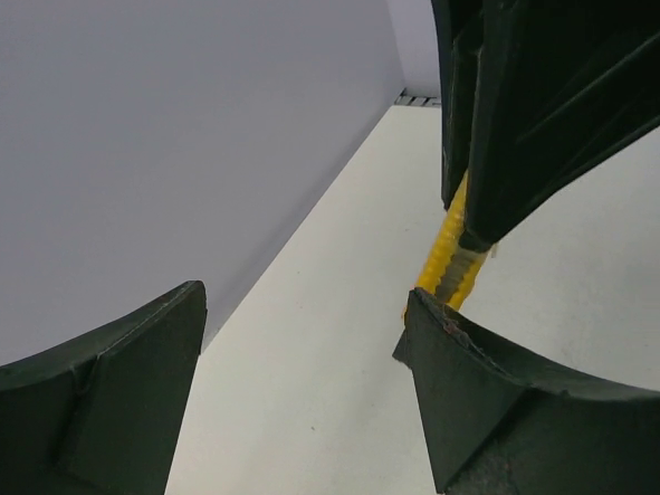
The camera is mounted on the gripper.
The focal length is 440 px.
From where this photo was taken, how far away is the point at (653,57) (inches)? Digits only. 4.4
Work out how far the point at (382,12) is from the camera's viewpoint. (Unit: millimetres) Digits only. 741
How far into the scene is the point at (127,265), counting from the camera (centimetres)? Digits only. 48.6
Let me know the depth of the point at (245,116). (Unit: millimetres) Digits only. 564
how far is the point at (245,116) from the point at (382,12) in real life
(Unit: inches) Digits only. 13.8
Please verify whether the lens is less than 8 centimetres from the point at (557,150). No.
